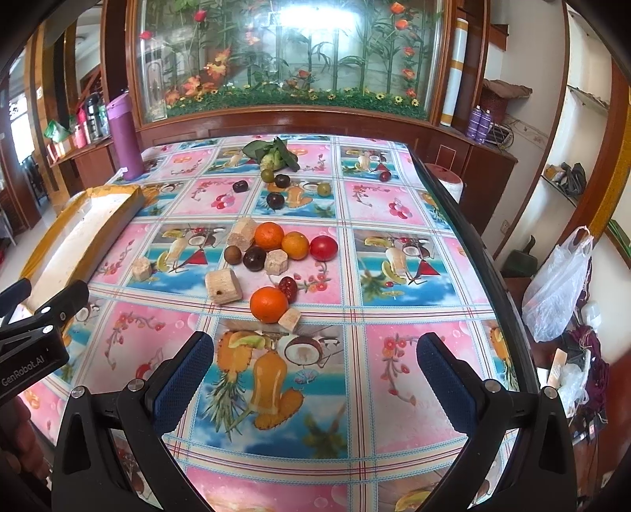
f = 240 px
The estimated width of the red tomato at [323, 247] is 1.3 in.
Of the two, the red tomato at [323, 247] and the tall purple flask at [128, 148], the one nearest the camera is the red tomato.
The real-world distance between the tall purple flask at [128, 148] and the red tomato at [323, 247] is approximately 21.2 in.
